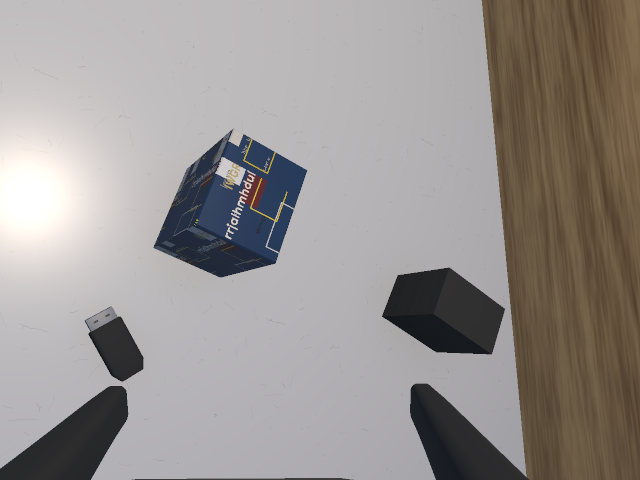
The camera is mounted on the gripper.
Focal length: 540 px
Query: If you stretched a string from the spot at pixel (288,322) straight to the block seen at (444,312), how long would it be? Give it in inches.
Result: It's about 4.6 in.
Query: If you stretched a string from the box seen at (232,207) straight to the spot at pixel (396,166), how long would it be? Give it in inches.
Result: It's about 8.9 in.
Query: If you stretched a string from the spot at pixel (560,33) straight to the spot at pixel (47,259), how long would it be? Give it in inches.
Result: It's about 24.5 in.
Query: If you stretched a string from the plug seen at (115,344) straight to the spot at pixel (606,158), how long would it be? Give it in inches.
Result: It's about 21.3 in.
Query: If you stretched a string from the spot at pixel (393,240) straight to the spot at pixel (440,276), how long would it be? Give it in inches.
Result: It's about 2.6 in.
